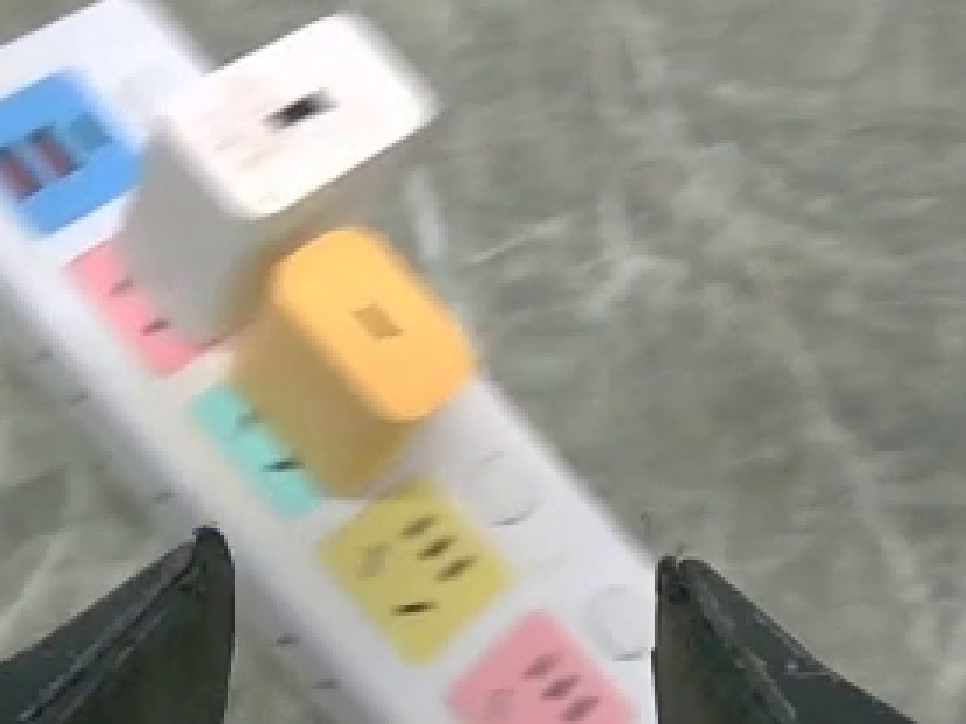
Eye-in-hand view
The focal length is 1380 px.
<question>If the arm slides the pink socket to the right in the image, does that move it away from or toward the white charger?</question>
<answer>Away from</answer>
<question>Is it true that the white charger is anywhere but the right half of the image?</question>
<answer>Yes</answer>
